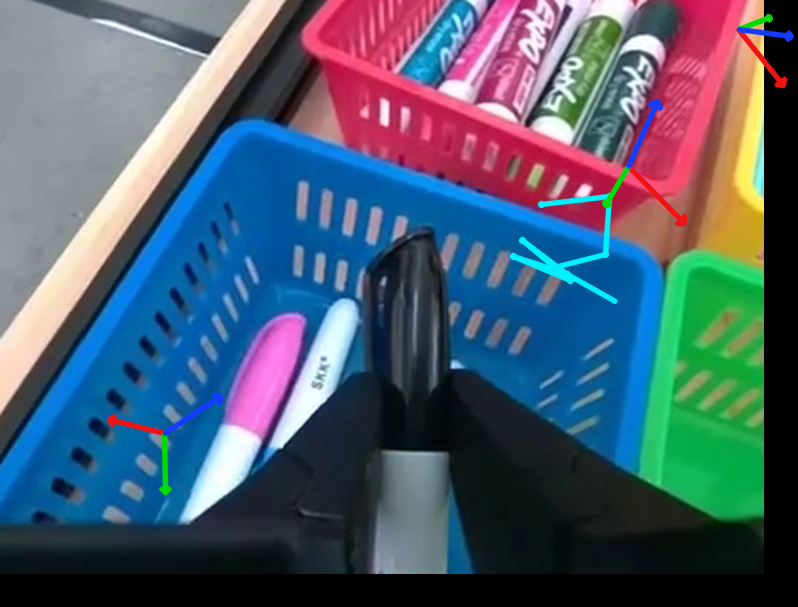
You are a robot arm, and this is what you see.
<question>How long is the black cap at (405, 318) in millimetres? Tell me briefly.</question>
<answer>Roughly 36 millimeters at its longest.</answer>
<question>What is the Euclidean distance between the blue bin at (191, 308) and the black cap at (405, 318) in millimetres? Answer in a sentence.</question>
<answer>I get 73 millimeters.</answer>
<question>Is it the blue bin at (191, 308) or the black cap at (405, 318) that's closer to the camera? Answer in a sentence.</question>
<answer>The black cap is closest.</answer>
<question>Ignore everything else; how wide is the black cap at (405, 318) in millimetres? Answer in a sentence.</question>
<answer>My estimate is 13 millimeters.</answer>
